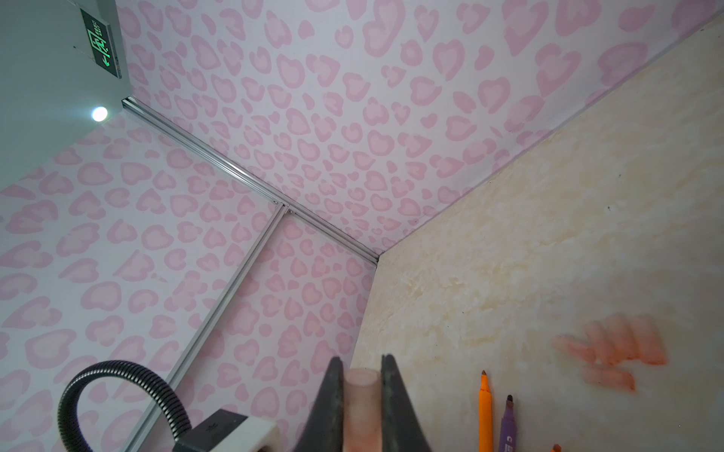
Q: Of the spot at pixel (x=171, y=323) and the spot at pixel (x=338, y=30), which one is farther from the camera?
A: the spot at pixel (x=171, y=323)
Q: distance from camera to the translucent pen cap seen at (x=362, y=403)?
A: ~8.2 cm
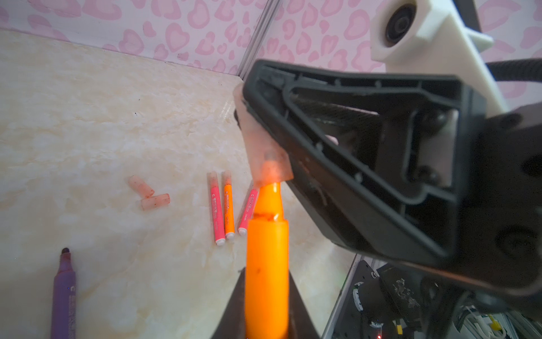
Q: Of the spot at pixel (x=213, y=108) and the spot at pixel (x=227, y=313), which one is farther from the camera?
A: the spot at pixel (x=213, y=108)
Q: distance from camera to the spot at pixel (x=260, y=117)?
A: ~6.7 cm
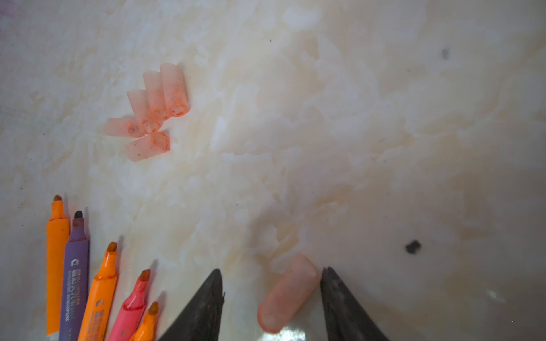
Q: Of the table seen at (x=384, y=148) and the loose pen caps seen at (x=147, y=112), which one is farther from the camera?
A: the loose pen caps
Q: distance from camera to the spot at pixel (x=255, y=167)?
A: ~12.2 cm
